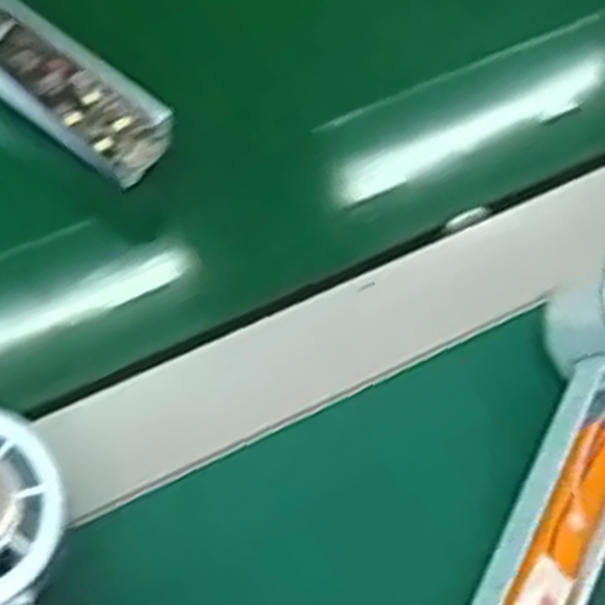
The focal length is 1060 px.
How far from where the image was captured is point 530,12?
1143 mm

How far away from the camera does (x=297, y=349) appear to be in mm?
529

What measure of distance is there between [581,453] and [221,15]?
30.87 inches

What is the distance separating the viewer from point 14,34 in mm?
408

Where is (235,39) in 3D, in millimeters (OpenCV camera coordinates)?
(-67, -266, 1050)

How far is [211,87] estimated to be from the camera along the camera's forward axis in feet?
3.45

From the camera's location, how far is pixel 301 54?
1.06 m

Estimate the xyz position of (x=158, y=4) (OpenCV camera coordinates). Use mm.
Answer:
(-145, -300, 1041)

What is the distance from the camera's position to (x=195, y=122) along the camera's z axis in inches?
41.36

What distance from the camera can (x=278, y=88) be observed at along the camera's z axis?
1067 mm

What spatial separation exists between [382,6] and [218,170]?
0.24 m

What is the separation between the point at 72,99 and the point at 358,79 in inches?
28.23

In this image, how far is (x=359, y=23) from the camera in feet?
3.52

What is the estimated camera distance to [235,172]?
1065 mm

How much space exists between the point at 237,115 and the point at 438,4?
0.805 feet

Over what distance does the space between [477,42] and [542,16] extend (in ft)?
0.28

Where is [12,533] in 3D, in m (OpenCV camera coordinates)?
(-0.084, 0.067, 0.310)
